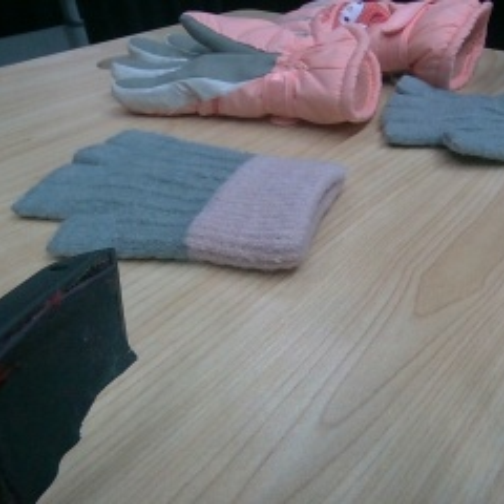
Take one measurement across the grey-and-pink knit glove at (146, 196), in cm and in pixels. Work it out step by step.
Actual size ~ 15.7 cm
Edges: (31, 189), (329, 208)
Size in the image = sqrt((329 - 31)**2 + (208 - 189)**2) = 299 px
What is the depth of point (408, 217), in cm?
22.6
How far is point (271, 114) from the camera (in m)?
0.311
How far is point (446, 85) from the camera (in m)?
0.345
